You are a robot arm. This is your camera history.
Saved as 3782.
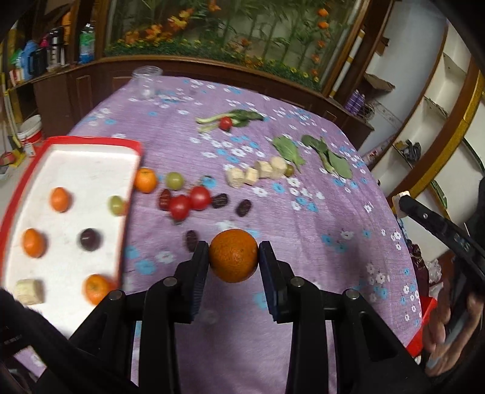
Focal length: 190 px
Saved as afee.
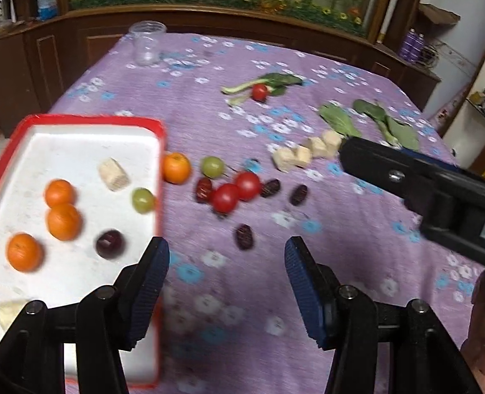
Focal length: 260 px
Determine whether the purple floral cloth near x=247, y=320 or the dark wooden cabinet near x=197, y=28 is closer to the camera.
the purple floral cloth
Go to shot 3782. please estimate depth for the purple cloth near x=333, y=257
262 mm
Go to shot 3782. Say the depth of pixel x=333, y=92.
1349 mm
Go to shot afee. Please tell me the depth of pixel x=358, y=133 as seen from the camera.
434 mm
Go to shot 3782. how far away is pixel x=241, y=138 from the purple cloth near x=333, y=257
305 mm
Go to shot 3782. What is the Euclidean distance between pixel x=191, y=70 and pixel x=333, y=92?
1262 mm
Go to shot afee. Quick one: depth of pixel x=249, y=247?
250 mm
